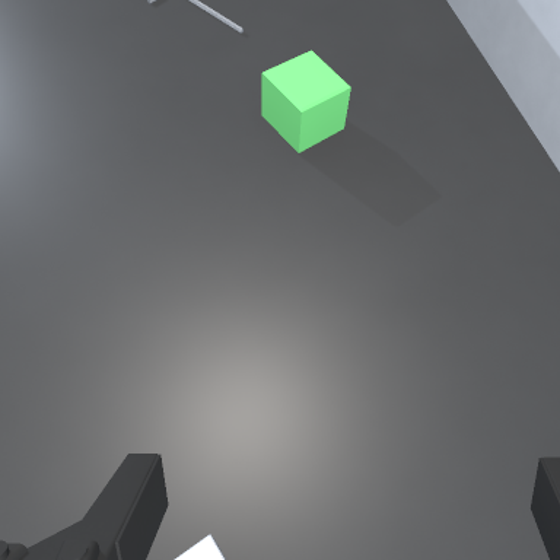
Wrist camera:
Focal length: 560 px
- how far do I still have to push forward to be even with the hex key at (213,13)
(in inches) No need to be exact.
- about 10 inches
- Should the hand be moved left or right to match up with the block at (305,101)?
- left
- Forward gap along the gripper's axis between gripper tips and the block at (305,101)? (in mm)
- about 163 millimetres
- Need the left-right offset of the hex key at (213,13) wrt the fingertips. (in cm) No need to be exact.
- left 8 centimetres
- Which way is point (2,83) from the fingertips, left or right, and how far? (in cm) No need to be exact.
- left 17 centimetres
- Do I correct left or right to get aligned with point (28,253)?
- left
